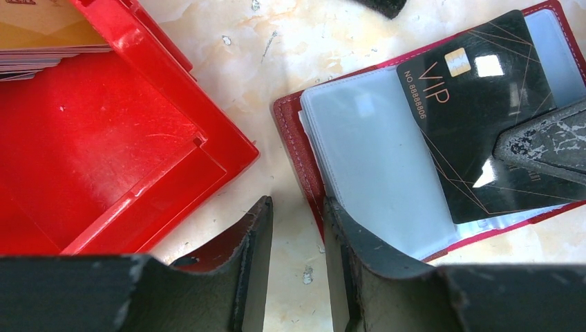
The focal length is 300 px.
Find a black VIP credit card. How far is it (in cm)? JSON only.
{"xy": [475, 83], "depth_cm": 13.4}
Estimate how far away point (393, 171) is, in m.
0.146
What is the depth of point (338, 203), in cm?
14.1
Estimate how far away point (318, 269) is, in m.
0.154
